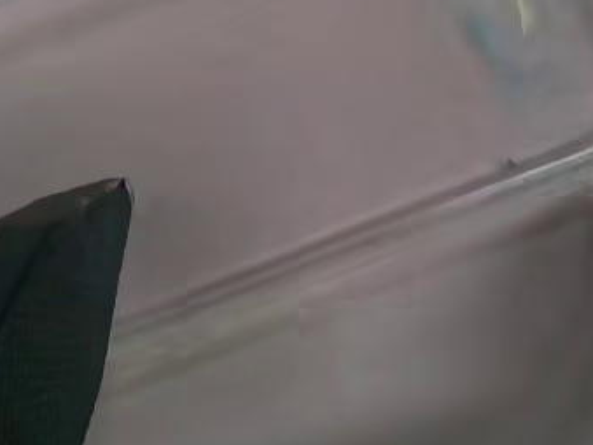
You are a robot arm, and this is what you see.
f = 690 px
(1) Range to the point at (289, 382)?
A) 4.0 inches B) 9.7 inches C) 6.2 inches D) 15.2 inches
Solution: A)
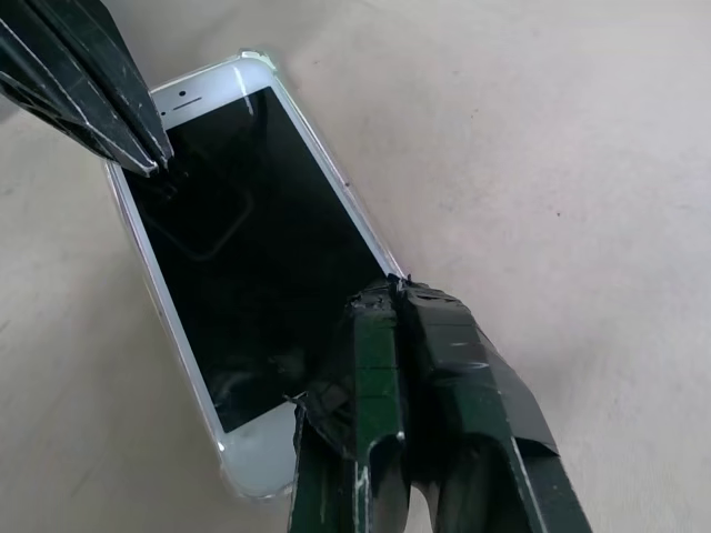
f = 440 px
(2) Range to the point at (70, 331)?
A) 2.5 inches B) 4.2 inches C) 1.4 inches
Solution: B)
